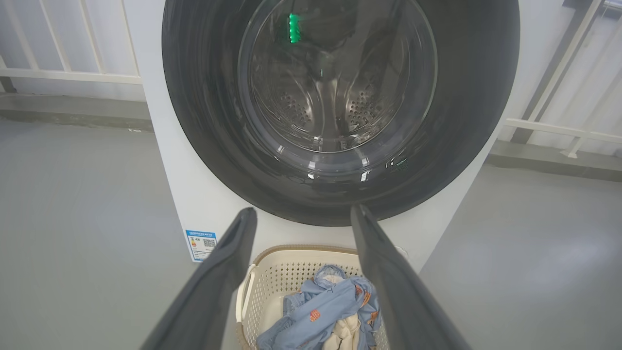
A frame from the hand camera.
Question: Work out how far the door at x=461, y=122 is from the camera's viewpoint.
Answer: 34.2 centimeters.

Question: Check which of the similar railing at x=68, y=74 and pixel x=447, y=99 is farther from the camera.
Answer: The similar railing at x=68, y=74.

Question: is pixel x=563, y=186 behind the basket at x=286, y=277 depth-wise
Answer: Yes.

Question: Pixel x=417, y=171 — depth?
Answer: 38.9 centimeters.

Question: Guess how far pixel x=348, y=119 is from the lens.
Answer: 42.0 centimeters.

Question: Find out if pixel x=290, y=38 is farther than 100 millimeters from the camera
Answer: Yes.

